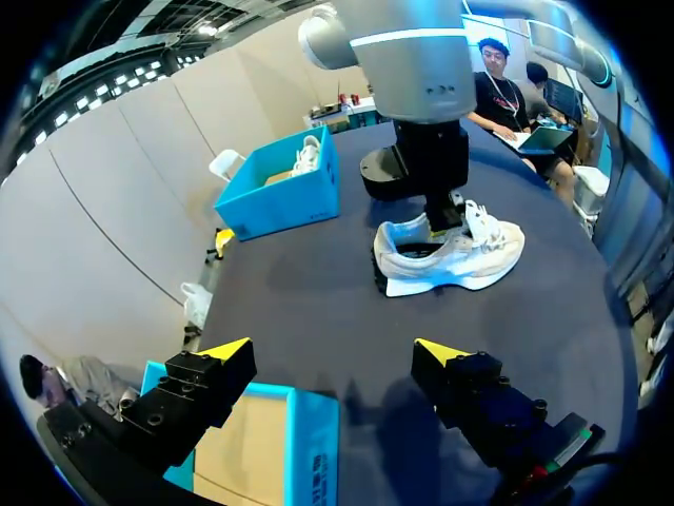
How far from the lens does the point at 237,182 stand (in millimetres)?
626

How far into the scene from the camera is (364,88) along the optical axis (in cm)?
182.2

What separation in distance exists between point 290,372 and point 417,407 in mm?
211

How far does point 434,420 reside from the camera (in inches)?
8.78

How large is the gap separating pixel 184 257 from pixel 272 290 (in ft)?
5.218

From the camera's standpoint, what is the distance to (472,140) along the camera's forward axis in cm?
63.1

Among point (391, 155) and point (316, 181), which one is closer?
point (391, 155)

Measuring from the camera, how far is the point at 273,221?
1.836ft

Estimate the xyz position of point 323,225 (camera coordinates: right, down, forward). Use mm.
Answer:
(-27, -82, 546)

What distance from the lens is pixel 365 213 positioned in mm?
527

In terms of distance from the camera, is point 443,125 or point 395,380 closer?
point 443,125

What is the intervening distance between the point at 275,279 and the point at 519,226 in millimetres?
563

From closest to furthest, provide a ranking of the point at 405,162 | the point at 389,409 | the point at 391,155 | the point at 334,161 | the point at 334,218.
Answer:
the point at 405,162
the point at 391,155
the point at 389,409
the point at 334,218
the point at 334,161

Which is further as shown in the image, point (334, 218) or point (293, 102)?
point (293, 102)

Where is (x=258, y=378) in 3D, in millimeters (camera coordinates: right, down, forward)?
(-135, 214, 339)

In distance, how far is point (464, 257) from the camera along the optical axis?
0.292m

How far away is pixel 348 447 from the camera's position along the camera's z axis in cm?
23.1

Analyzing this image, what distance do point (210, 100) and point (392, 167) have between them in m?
2.614

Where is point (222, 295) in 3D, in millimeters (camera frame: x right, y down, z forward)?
(-278, 92, 500)

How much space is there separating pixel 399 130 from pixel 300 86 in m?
2.498

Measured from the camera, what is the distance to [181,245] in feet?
5.138

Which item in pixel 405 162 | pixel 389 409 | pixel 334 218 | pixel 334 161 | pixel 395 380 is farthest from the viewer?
pixel 334 161

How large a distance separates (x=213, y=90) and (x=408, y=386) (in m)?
2.836
